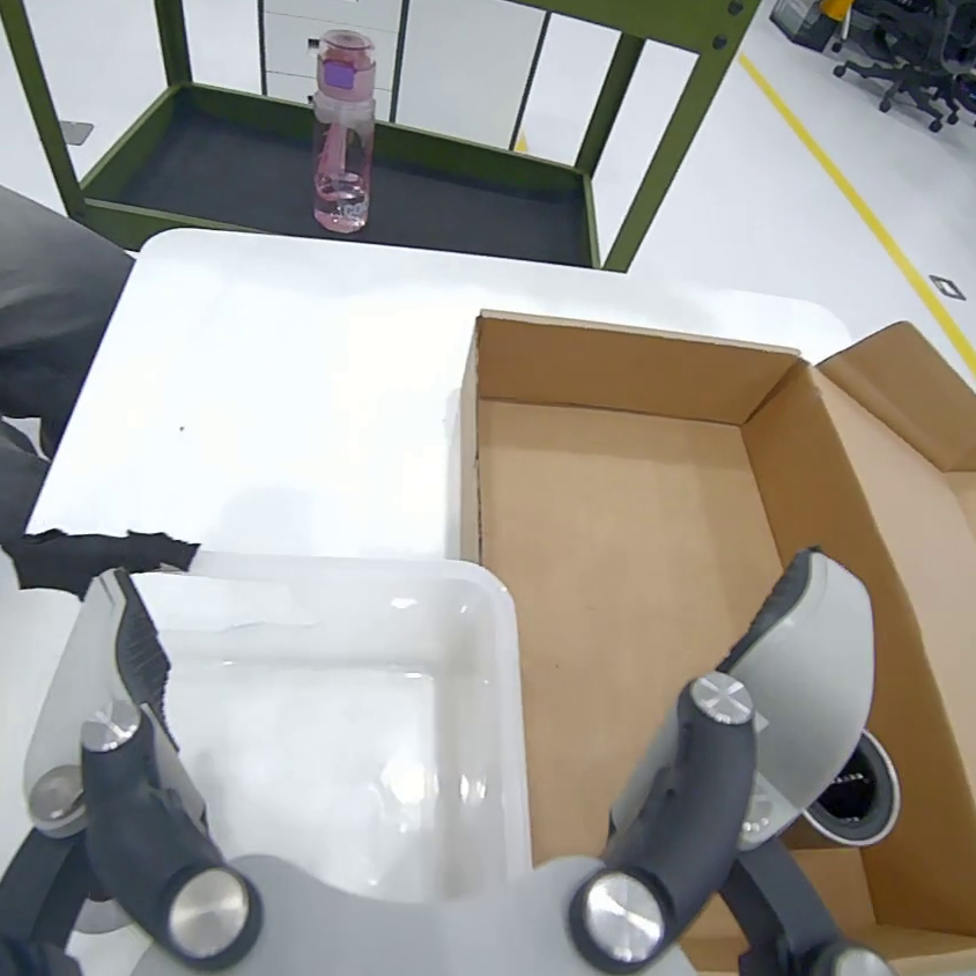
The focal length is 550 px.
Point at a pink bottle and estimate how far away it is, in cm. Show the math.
Pixel: (347, 133)
Edges: (315, 131), (374, 131)
Span in the image = 374 - 315 = 59 px
True span ≈ 7.3 cm
Distance from the camera = focal length · true span / span in the image = 550 · 7.3 / 59 = 68.1 cm
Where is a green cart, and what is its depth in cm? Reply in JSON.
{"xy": [460, 206], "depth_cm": 81.2}
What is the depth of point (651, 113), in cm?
213.3
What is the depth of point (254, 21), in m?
2.09
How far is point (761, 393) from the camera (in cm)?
36.5
